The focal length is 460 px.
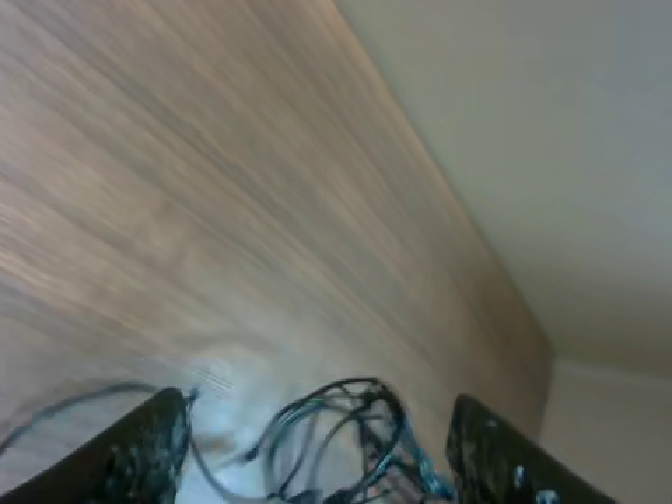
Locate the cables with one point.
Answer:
(352, 399)

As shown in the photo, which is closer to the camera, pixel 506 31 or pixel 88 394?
pixel 88 394

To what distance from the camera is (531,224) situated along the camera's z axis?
67.3cm

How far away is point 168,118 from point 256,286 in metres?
0.153

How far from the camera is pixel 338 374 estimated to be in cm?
47.6

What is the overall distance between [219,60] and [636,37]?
14.02 inches

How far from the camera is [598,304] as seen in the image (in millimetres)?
787

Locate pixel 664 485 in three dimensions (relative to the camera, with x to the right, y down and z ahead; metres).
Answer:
(0.600, 0.426, 0.836)

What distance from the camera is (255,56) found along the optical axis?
392mm

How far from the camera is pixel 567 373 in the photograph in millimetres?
1033

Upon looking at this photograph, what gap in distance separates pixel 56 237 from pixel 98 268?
32 mm

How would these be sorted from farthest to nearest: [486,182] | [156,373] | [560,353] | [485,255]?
[560,353], [485,255], [486,182], [156,373]

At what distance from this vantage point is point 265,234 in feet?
1.316

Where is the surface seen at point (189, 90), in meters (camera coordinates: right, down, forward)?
(-0.112, -0.124, 0.345)

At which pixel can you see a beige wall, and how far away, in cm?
(604, 168), 53.3 cm

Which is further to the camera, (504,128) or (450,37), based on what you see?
(504,128)

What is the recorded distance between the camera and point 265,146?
0.400 meters

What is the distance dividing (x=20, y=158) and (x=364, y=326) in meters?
0.357

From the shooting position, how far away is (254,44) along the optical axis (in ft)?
1.280
